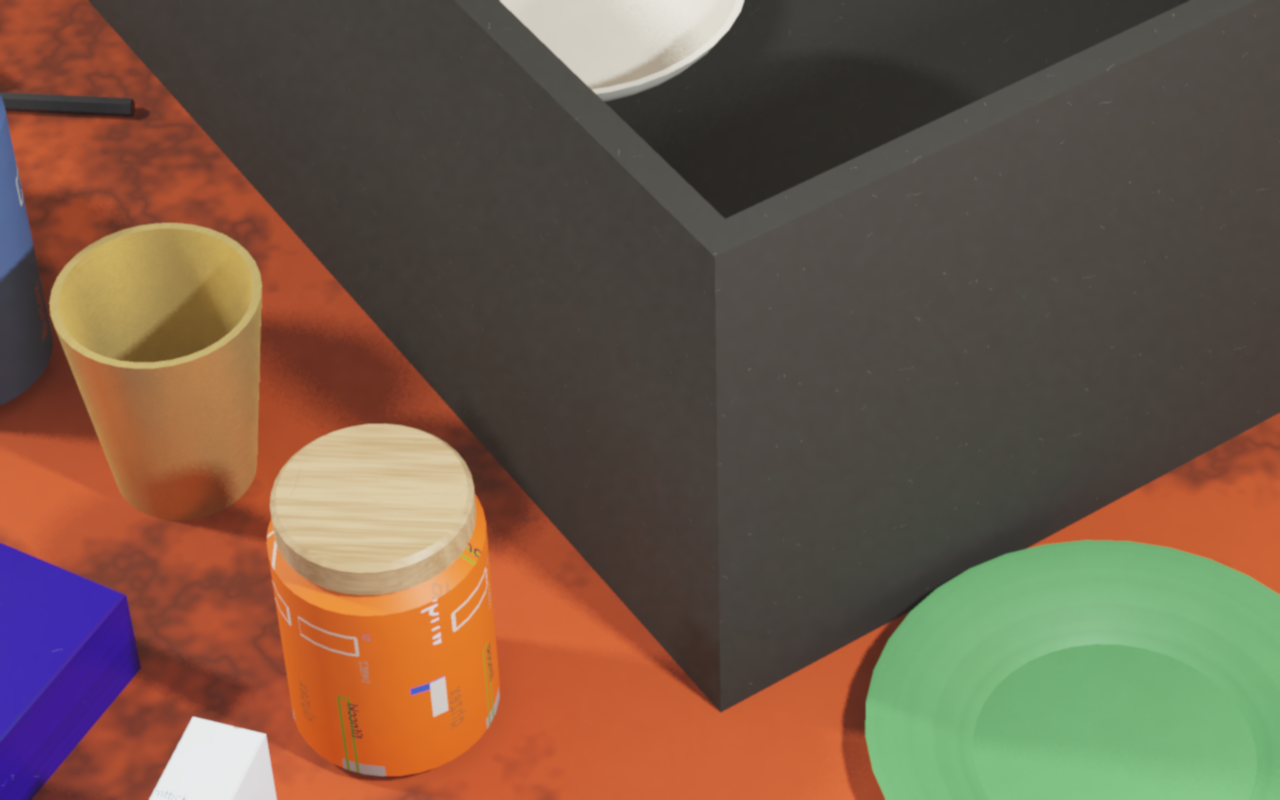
How far back from the lens is the jar at x=384, y=599 in centimeters? A rough figure will do. Number only.
111
From the camera, how far is the cup at x=179, y=406 in centimeters? A rough figure will do. Number only.
121
Distance of the cup at x=179, y=406 relative to the jar at x=384, y=599 in centimeters? A rough figure will do. Number only.
15
For the log: distance between the spot at pixel x=197, y=748 and the spot at pixel x=1119, y=556 in centimeters? A rough figure will do. Number only.
35
Is the spot at pixel x=102, y=461 less than 310 cm out from the lens?
yes
What distance separates the spot at pixel x=1126, y=231 from the camera in centimeters? A rough figure will do. Number only.
115
depth from camera for the spot at pixel x=1268, y=406
I need it in centimeters. A rough figure will do. Number only.
128
What's the z-distance of the spot at pixel x=431, y=226 from the camera in centimeters? A rough figure will do. Number only.
123
